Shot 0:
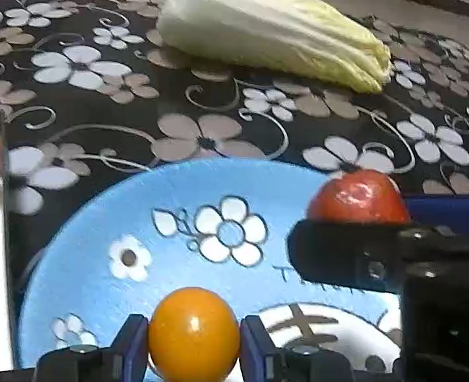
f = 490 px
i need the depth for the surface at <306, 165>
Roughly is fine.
33 centimeters
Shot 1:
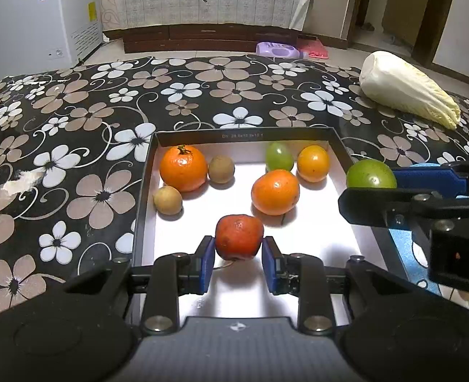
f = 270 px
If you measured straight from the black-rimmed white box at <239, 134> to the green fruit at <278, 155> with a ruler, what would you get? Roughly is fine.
4 centimeters
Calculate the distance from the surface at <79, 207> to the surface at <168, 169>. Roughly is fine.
10 centimeters
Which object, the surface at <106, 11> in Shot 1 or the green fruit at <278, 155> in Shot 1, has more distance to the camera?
the surface at <106, 11> in Shot 1
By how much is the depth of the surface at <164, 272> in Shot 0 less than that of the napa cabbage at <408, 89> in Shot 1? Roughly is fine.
10 centimeters
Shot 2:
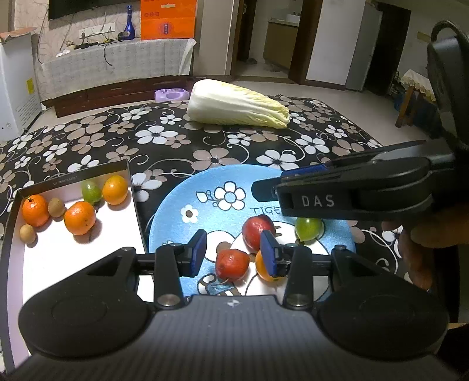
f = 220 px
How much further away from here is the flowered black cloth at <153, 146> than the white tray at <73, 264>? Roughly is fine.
17 centimeters
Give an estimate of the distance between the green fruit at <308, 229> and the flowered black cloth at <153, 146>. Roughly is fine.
27 centimeters
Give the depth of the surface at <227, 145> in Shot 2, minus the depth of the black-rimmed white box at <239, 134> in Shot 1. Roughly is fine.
13 centimeters
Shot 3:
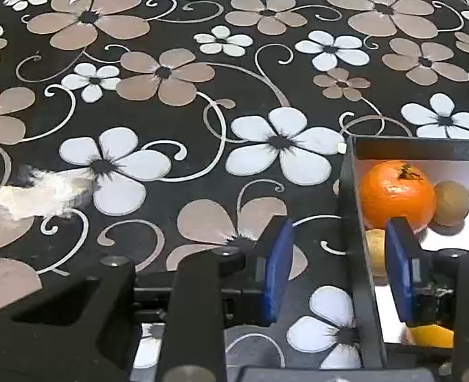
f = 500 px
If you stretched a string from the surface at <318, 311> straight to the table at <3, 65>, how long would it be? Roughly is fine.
29 centimeters
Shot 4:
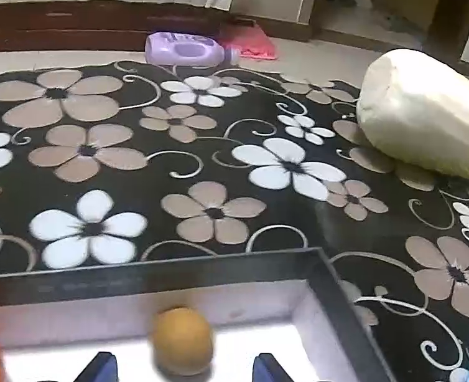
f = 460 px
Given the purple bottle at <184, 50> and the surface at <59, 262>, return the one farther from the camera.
the purple bottle at <184, 50>
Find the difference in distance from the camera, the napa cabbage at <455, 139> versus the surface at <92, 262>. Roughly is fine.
11 centimeters
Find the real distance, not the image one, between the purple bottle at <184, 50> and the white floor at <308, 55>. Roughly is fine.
71 centimeters
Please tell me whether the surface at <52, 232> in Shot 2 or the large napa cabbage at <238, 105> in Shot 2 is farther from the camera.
the large napa cabbage at <238, 105> in Shot 2
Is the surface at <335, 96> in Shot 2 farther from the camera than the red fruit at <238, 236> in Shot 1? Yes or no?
yes
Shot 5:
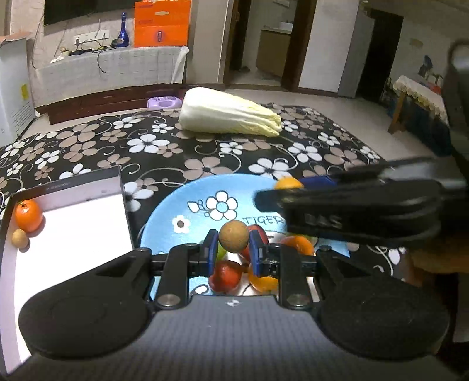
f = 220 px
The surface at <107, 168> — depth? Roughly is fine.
24 centimeters
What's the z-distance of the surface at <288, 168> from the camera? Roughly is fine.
37 centimeters
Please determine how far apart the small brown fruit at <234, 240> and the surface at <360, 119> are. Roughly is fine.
277 centimeters
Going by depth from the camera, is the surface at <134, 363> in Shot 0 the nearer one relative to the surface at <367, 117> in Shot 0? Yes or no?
yes
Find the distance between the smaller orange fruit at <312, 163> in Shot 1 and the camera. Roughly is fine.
24 centimeters
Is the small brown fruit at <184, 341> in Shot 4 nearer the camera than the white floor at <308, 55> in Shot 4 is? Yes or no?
yes
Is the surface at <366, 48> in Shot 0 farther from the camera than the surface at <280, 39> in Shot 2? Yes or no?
no
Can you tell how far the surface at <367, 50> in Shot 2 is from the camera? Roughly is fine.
242 centimeters
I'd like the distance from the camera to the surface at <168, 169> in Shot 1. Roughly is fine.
22 centimeters
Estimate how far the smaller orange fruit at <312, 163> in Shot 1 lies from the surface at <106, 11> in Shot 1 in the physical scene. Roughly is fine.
220 centimeters
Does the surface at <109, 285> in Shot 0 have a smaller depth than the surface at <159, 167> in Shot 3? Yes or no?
yes
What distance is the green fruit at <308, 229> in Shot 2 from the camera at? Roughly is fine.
22 centimeters
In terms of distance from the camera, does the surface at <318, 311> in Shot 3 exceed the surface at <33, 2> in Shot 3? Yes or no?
no
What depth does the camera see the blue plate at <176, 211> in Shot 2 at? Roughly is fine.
23 centimeters
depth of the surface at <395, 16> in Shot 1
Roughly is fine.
235 centimeters
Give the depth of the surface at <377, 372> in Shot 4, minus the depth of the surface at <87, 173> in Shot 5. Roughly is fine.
-8 centimeters
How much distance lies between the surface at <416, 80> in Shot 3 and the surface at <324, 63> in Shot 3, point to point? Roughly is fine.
7 centimeters
